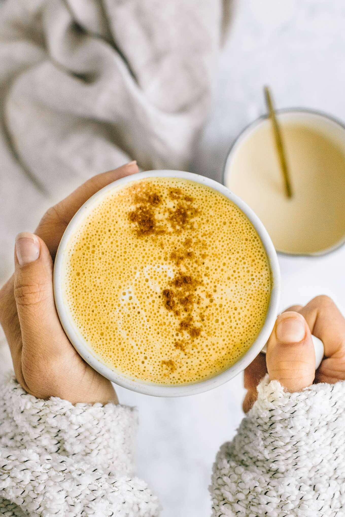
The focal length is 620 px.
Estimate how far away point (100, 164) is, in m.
0.43
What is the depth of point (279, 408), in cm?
31.6
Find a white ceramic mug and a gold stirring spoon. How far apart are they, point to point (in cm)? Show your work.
White ceramic mug: pixel (140, 384), depth ~ 30.4 cm
Gold stirring spoon: pixel (278, 143), depth ~ 41.1 cm
Offset across the image ~ 16.2 cm
Depth offset = 41.1 - 30.4 = 10.7 cm
Distance = sqrt(offset across the image**2 + depth offset**2) = sqrt(16.2**2 + 10.7**2) = 19.4 cm
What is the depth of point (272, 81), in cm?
45.4
